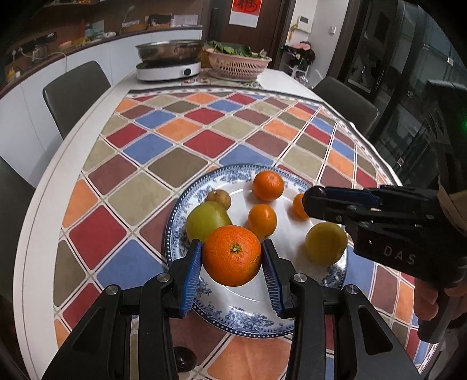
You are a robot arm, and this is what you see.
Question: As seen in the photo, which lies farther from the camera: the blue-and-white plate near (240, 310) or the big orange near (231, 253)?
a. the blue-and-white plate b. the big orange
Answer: a

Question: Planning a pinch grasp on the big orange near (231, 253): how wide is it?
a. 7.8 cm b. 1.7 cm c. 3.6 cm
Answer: c

